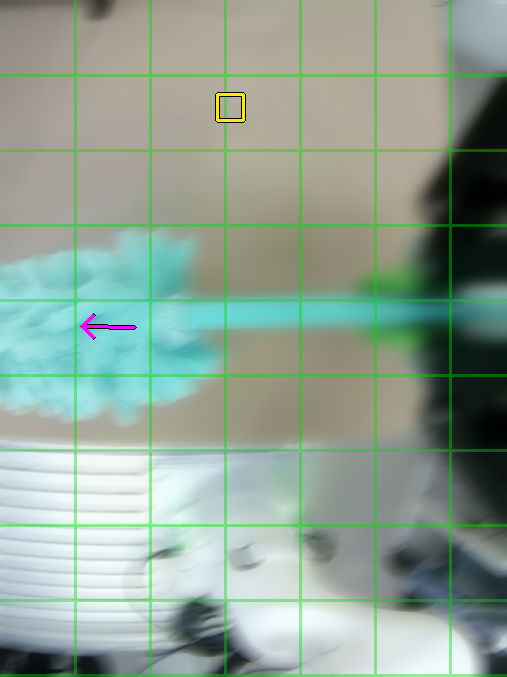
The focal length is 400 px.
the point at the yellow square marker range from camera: 0.316 metres
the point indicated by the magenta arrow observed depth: 0.125 metres
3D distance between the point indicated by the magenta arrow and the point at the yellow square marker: 0.283 metres
